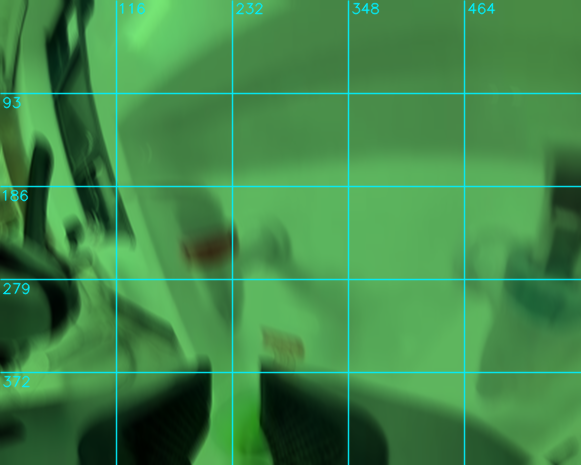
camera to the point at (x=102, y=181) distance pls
1415 mm.

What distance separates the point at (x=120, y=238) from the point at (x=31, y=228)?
1124 mm.

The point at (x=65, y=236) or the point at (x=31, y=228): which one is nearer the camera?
The point at (x=31, y=228).

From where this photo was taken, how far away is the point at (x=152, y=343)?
852 mm.

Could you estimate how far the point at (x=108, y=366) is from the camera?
672 mm.

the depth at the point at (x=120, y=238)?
1362 mm.

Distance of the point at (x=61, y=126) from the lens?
1199 mm.

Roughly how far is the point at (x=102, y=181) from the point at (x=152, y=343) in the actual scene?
1494 mm.

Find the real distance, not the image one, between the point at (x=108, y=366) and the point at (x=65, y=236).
1431 mm.

